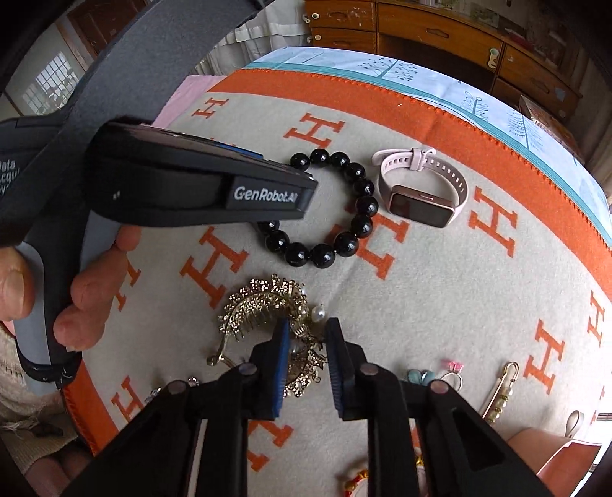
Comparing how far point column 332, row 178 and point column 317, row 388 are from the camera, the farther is point column 332, row 178.
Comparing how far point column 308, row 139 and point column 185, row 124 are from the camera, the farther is point column 185, row 124.
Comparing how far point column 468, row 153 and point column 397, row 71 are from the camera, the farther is point column 397, row 71.
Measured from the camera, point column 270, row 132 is 0.20m away.
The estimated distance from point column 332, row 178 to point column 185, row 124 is 0.23m.
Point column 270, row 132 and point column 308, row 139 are 0.04m apart.
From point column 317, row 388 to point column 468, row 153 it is 0.23m.
